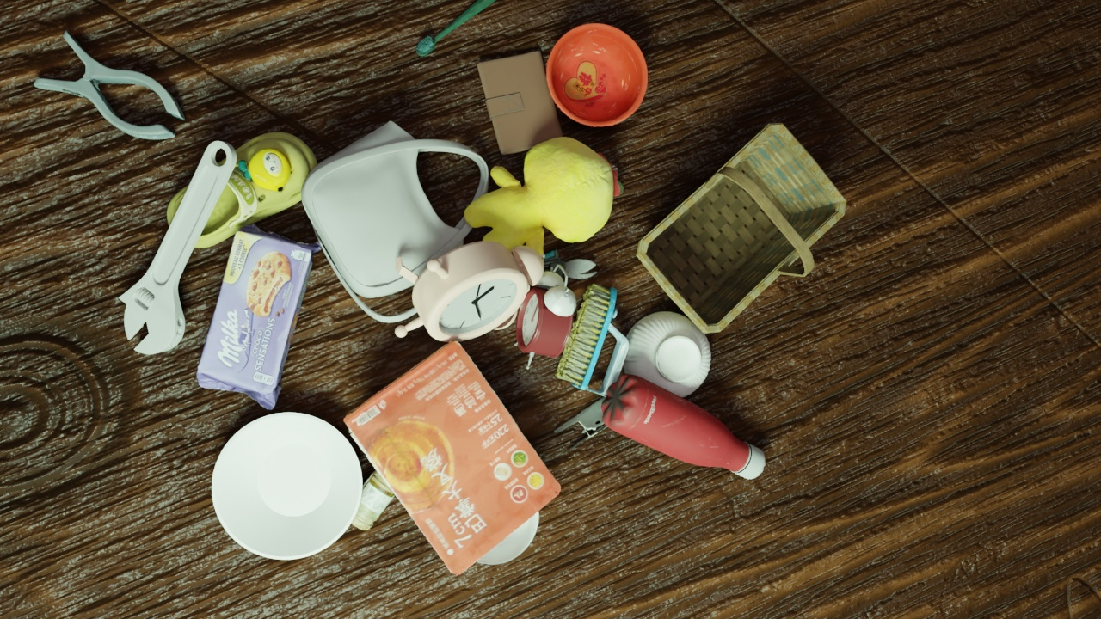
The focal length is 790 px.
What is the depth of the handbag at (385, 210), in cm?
96.9
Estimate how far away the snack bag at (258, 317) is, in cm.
94.5
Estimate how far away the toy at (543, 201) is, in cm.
97.8
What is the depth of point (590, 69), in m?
0.986
